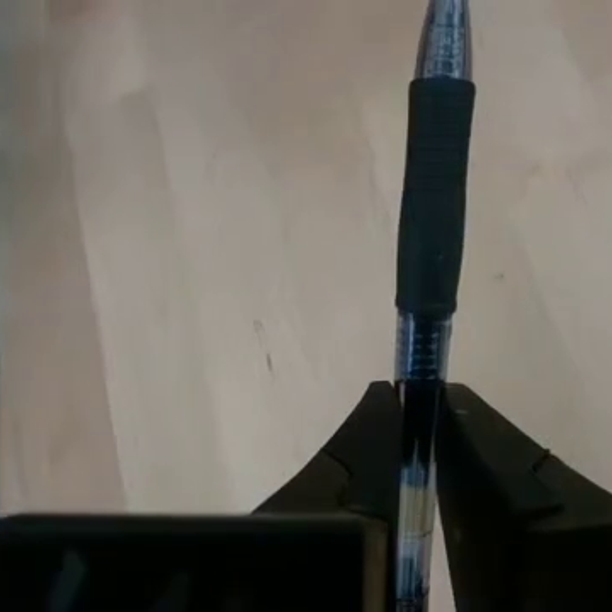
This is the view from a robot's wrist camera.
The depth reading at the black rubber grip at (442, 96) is 9.2 cm.
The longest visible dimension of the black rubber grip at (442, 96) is 4.0 cm.
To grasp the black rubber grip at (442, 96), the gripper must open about 1.0 cm.
